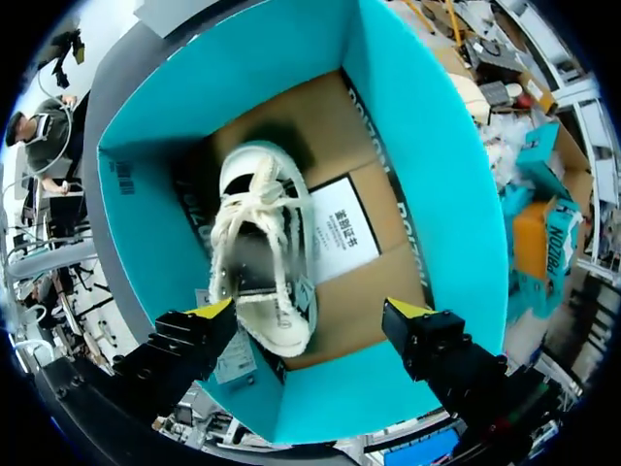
Find the distance between the spot at pixel (425, 129) and the camera. (Unit: centimetres) Digits only.
13.3

How far away from the viewer does the spot at pixel (310, 106) sit? (Unit: centimetres) Digits only.
23.1

Could you estimate how far the spot at pixel (257, 63) is from the camera? (Unit: centimetres) Digits only.
15.1

Depth ordering question: the spot at pixel (433, 196) in front of the spot at pixel (294, 249) relative to the camera?
Yes.

